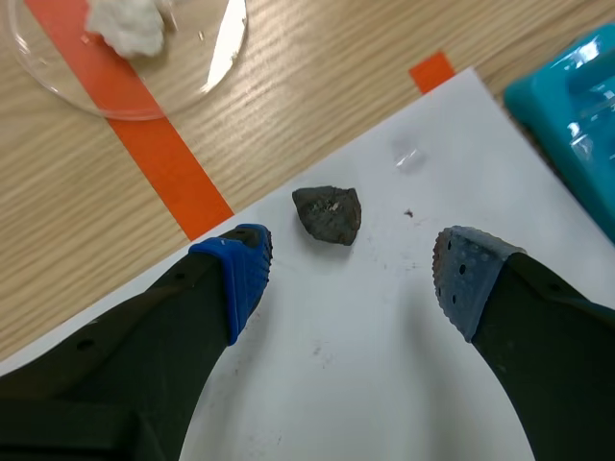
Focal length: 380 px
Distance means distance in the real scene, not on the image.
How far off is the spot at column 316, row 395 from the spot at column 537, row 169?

About 13.6 centimeters apart.

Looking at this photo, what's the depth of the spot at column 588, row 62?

The camera is 15.1 centimeters from the spot at column 588, row 62.

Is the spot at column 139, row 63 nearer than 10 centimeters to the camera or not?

no

